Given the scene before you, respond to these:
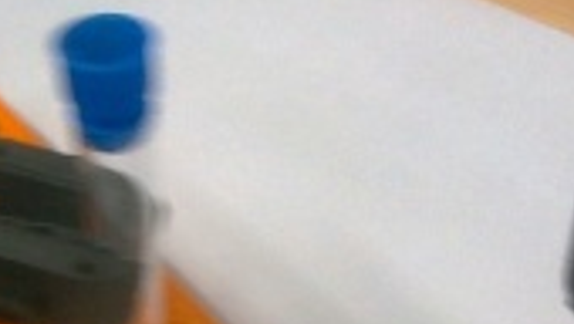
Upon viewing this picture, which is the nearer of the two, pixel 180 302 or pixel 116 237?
pixel 116 237

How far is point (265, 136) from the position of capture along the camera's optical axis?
1.216 feet

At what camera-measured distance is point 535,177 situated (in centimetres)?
34.4

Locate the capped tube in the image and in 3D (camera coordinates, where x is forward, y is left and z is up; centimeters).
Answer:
[106, 79], at (11.1, 2.8, 1.3)

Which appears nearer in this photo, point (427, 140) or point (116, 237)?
point (116, 237)

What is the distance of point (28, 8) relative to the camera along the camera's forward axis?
0.468 m

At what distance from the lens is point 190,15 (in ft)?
1.475

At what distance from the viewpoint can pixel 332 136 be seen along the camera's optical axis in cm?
36.8

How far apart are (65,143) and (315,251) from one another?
146 mm

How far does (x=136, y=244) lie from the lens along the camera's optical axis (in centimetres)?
14.1

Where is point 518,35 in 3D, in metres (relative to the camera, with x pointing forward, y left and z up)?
(0.416, -0.124, 0.069)

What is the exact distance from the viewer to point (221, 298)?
0.998ft

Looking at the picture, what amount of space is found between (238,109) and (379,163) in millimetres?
81

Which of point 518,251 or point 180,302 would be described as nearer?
point 180,302

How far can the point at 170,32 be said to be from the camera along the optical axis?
0.440 metres

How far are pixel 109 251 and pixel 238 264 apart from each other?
0.585 feet

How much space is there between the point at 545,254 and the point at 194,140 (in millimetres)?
168

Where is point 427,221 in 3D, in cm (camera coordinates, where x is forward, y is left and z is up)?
(32.9, -5.9, -2.5)
